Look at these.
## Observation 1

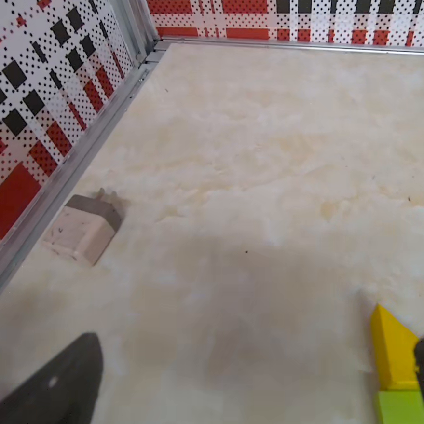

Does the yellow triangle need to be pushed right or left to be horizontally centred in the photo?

left

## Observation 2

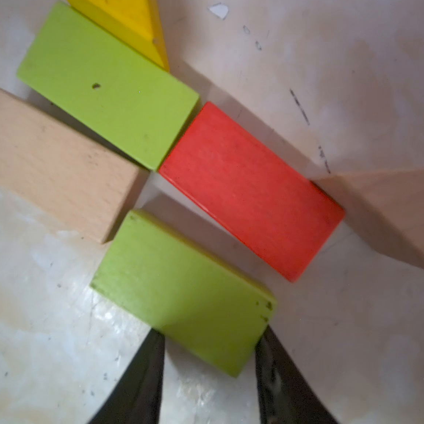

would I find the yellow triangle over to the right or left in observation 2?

left

